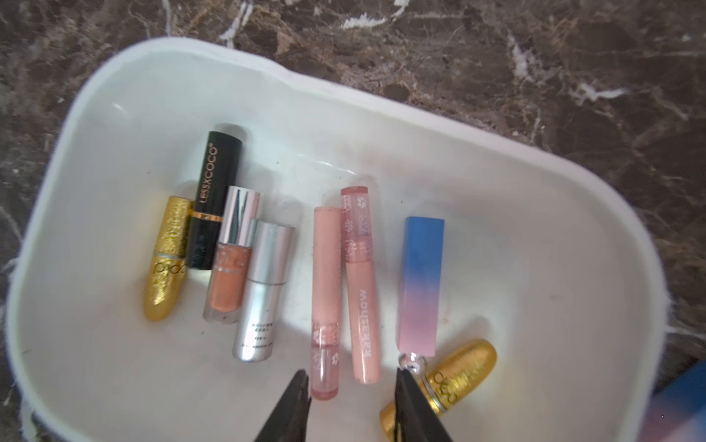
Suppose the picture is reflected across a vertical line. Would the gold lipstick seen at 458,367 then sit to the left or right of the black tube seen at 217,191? left
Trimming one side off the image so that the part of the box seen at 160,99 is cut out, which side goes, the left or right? left
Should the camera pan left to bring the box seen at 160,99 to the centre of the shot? yes
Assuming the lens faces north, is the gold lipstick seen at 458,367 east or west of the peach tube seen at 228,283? east
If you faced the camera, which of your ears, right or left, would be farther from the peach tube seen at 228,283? left
